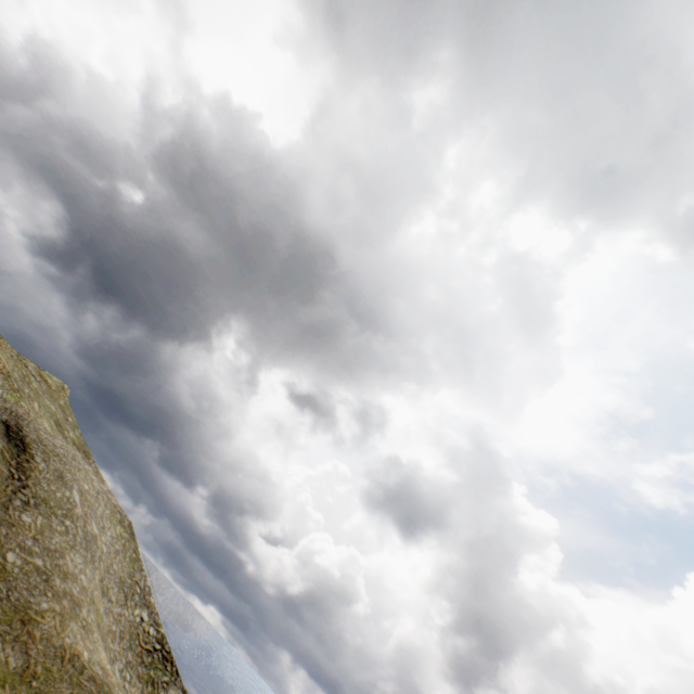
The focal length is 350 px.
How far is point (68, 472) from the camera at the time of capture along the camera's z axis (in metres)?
31.5

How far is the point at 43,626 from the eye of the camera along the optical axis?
18984 mm

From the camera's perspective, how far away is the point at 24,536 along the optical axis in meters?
22.4

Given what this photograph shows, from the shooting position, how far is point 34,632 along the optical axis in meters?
18.3

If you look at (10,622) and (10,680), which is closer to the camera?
(10,680)

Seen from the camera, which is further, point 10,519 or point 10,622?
point 10,519

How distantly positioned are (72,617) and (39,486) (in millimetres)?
11067

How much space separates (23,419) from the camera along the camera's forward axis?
105 feet

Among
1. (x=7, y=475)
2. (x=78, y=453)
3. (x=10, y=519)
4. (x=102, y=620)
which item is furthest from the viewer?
(x=78, y=453)

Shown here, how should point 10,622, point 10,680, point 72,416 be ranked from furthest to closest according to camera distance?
point 72,416 > point 10,622 > point 10,680

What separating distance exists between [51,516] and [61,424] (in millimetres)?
28191

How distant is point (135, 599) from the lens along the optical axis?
125 feet

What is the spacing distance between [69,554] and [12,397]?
58.7 feet

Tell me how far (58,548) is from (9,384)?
19113mm

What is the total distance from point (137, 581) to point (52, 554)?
2135 centimetres

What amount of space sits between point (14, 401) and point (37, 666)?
85.7 feet

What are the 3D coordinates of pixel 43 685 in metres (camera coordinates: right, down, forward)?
(-14.52, 16.24, 16.62)

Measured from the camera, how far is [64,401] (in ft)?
187

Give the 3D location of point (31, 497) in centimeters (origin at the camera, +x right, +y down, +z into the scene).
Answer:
(-2329, 1110, 2566)

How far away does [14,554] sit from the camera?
20.8 metres

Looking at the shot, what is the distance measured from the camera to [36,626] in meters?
18.6

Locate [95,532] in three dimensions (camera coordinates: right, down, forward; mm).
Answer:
(-24077, 17837, 33281)

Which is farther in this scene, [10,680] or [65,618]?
[65,618]
